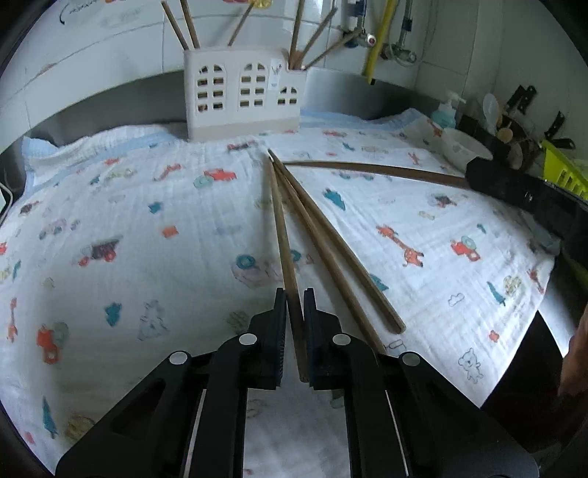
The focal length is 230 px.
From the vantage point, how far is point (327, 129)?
1.241ft

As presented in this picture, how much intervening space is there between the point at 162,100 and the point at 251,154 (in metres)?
0.228

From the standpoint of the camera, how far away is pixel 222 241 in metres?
0.164

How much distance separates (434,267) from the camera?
6.62 inches

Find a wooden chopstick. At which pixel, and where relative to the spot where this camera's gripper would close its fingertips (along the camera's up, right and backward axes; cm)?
(281, 221), offset (4.7, -1.0, -3.8)

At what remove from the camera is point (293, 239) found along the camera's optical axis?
6.81 inches

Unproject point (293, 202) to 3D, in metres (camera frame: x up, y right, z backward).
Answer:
(0.031, -0.002, -0.201)

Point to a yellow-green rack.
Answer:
[562, 166]

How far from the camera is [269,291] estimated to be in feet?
0.457

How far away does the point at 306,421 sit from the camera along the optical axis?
0.086m

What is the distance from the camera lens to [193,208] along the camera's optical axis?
0.186m

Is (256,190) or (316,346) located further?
(256,190)

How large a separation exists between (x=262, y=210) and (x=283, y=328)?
121 mm

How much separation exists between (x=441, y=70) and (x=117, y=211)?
0.755 meters

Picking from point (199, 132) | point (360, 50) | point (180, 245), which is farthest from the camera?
point (360, 50)

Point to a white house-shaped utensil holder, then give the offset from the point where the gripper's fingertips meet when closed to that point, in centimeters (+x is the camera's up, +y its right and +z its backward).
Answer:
(244, 96), offset (23.8, -7.3, -14.3)

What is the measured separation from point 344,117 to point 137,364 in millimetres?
541

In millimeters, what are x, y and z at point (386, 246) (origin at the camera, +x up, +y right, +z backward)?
(-7, 75, -179)

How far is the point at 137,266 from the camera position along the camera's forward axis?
13.6 cm

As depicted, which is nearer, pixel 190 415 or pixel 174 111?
pixel 190 415
